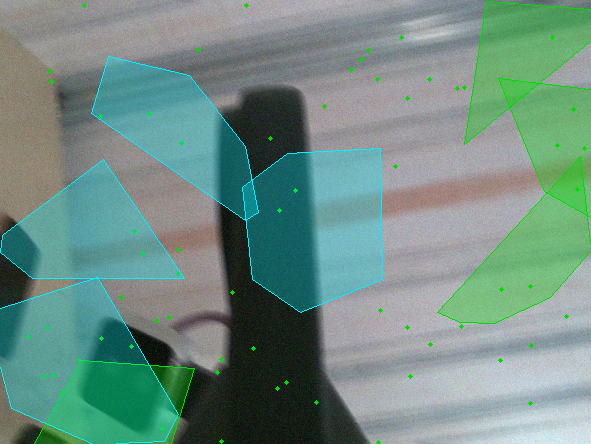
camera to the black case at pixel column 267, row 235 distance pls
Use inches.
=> 2.7 inches
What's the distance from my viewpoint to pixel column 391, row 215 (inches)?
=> 30.8 inches
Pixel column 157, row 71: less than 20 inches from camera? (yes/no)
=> no
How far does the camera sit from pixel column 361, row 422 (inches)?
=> 29.3 inches
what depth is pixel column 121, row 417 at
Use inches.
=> 9.0 inches
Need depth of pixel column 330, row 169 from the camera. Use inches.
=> 31.3 inches
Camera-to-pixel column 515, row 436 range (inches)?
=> 28.9 inches
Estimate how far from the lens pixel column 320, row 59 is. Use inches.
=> 31.9 inches
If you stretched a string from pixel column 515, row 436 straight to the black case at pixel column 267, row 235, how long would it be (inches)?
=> 30.8 inches
